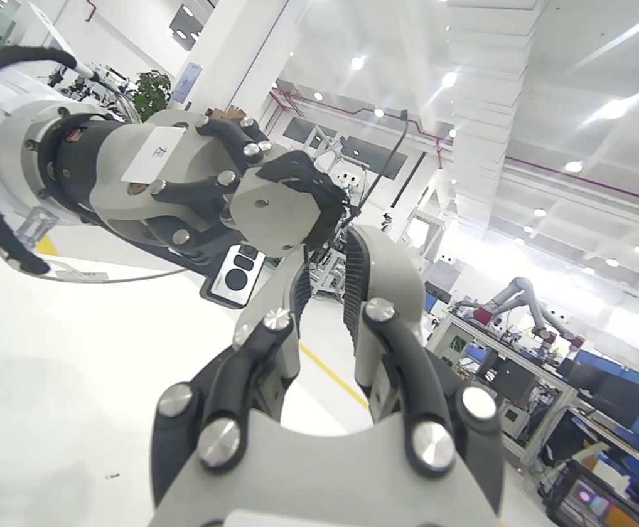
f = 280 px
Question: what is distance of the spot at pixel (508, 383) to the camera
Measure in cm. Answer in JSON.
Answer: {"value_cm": 295.1}

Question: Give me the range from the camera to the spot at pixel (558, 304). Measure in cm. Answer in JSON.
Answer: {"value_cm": 625.0}

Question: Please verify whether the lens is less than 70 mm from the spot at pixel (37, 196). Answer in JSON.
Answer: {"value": false}

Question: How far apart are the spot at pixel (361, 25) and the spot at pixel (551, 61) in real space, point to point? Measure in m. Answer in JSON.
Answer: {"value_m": 3.637}

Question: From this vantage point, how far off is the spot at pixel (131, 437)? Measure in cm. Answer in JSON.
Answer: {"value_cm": 35.4}

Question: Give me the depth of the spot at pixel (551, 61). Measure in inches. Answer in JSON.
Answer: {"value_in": 169.7}

